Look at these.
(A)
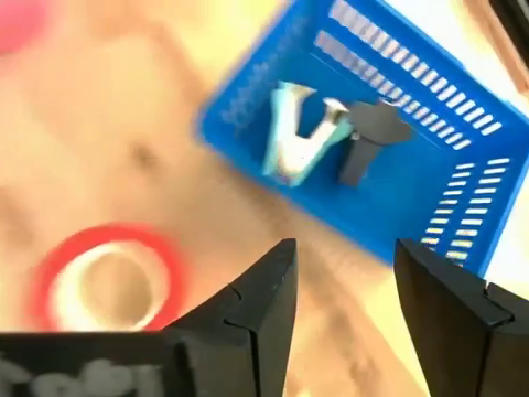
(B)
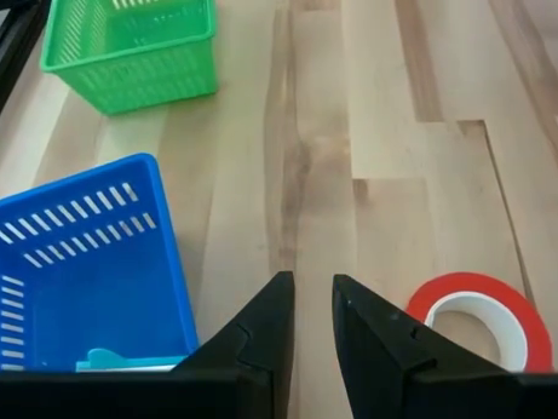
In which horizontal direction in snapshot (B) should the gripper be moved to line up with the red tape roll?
Right.

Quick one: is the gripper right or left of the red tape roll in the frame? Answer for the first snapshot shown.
Right.

